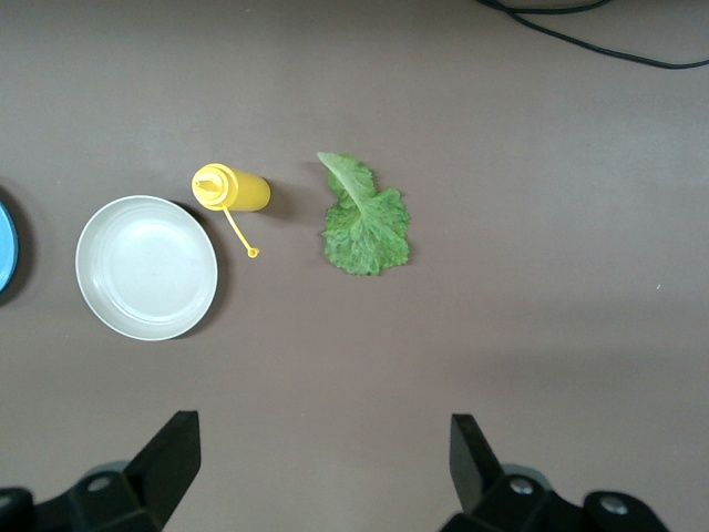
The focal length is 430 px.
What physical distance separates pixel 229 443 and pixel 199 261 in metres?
0.272

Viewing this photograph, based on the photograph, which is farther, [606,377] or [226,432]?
[226,432]

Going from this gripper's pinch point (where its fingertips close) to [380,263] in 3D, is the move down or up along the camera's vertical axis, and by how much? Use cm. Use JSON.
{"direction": "up", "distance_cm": 6.6}

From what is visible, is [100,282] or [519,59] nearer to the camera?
[519,59]

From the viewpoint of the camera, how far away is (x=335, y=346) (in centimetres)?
59.4

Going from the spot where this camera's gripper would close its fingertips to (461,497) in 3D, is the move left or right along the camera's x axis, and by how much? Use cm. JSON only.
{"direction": "right", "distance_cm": 4.3}

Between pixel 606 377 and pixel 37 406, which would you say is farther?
pixel 37 406

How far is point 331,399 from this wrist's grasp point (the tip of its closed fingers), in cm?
45.9

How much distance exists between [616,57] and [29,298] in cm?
85.6

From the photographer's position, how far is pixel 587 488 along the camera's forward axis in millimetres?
595

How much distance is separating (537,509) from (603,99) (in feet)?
1.876

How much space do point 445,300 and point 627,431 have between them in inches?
12.15

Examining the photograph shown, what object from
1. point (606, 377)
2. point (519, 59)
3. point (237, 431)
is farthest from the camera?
point (237, 431)

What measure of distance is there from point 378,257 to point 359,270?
0.031 meters

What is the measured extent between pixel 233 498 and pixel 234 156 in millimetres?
497

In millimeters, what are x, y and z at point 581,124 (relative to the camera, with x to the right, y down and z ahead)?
(281, -180, 534)

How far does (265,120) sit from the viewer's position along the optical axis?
0.561 m

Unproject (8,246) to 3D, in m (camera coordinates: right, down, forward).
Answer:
(-0.487, -0.030, 0.592)

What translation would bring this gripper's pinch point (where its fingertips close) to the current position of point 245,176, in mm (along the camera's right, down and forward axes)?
(-114, -161, 313)

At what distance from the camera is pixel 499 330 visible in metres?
0.575

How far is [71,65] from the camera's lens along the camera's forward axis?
1.869 feet

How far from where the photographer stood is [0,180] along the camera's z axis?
0.597 m

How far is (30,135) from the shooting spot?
586mm

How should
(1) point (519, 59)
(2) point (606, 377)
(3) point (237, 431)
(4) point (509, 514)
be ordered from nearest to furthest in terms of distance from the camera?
1. (4) point (509, 514)
2. (1) point (519, 59)
3. (2) point (606, 377)
4. (3) point (237, 431)

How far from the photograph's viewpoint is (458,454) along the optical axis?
137 millimetres

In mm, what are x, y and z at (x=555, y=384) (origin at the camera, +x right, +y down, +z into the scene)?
(269, 158, 579)

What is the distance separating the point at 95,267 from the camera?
1.933 feet
